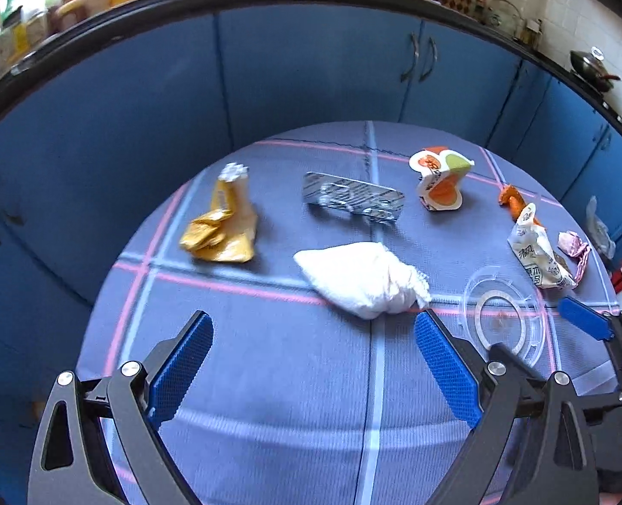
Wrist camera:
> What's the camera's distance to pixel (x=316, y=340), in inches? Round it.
It's about 6 in away.
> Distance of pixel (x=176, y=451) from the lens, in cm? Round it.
It's roughly 11 cm from the lens.
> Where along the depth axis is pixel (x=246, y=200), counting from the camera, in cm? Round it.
Approximately 18 cm.
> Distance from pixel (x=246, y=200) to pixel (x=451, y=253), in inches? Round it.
Estimated: 6 in.
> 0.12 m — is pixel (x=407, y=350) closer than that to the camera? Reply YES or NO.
NO.
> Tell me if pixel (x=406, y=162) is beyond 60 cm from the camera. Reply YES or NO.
NO.
